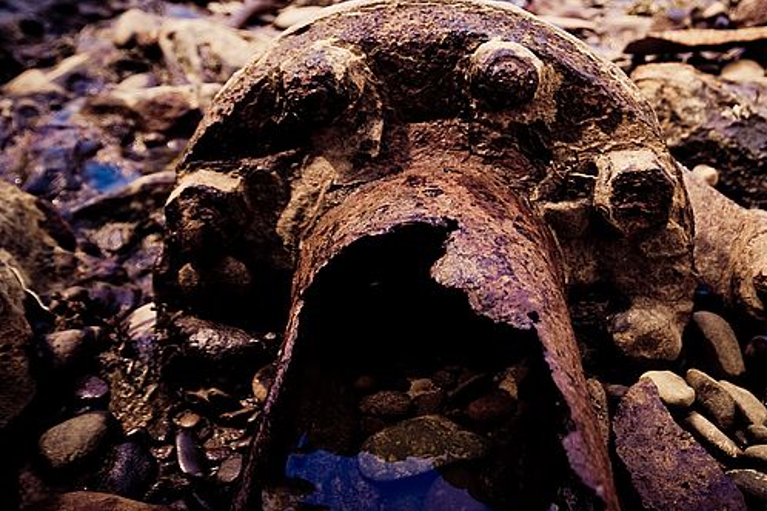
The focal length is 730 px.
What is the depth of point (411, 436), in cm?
37.5
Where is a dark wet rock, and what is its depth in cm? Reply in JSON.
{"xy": [764, 128], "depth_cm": 64.4}
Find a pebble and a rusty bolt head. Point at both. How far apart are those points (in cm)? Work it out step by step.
Pebble: pixel (416, 448), depth ≈ 37.2 cm
Rusty bolt head: pixel (635, 191), depth ≈ 40.4 cm
Gap across the image ≈ 17.5 cm
Depth gap = 40.4 - 37.2 = 3.2 cm
Distance = √(gap across the image² + depth gap²) = √(17.5² + 3.2²) = 17.8 cm
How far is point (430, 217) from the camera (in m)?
0.364
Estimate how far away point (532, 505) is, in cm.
34.3
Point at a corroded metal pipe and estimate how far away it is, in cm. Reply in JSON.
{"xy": [441, 168], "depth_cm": 41.3}
